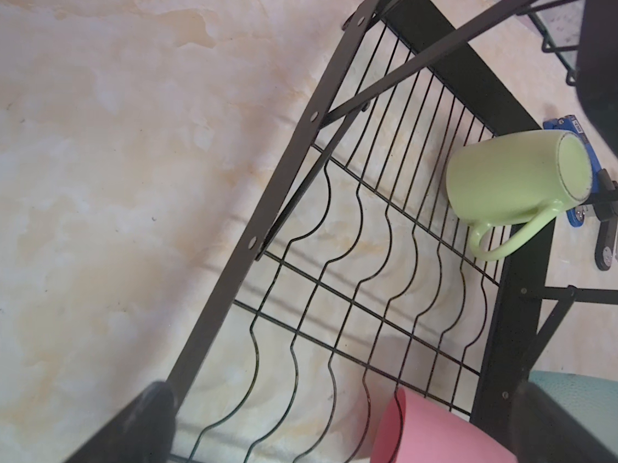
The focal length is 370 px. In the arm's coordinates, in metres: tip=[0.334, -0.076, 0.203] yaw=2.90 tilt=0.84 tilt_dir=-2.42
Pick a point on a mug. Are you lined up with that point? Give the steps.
Mug: pixel (517, 178)
Spot straight below the gripper: (185, 321)
Offset right in the picture ≈ 0.241 m
Offset up in the picture ≈ 0.102 m
Picture right, in the arm's axes = (cos(yaw), sin(yaw)) = (cos(2.90), sin(2.90)) = (-0.971, 0.239)
Picture up, in the arm's axes = (-sin(yaw), cos(yaw)) = (-0.239, -0.971)
Move = offset right · picture right + offset up · picture up = 0.241 · (-0.971, 0.239) + 0.102 · (-0.239, -0.971) = (-0.258, -0.041) m
New position = tip + move = (0.334, -0.076) + (-0.258, -0.041) = (0.076, -0.117) m
Distance to move = √((-0.258)² + (-0.041)²) = 0.261 m
Lined up (within 0.02 m)? 0.261 ≥ 0.02, so no
